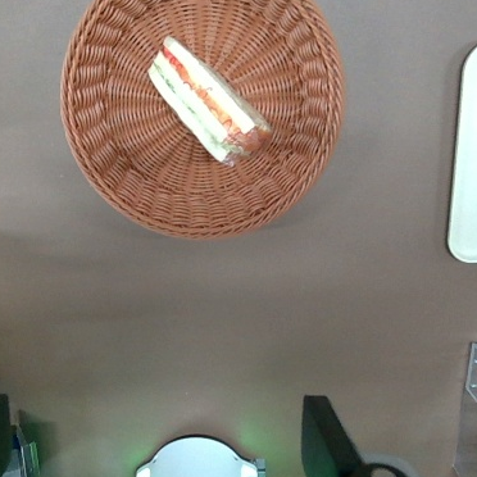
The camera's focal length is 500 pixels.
In gripper coordinates, the offset from the fingertips to the sandwich is 0.9 in to the right, 5.2 in up and 13.1 in forward.
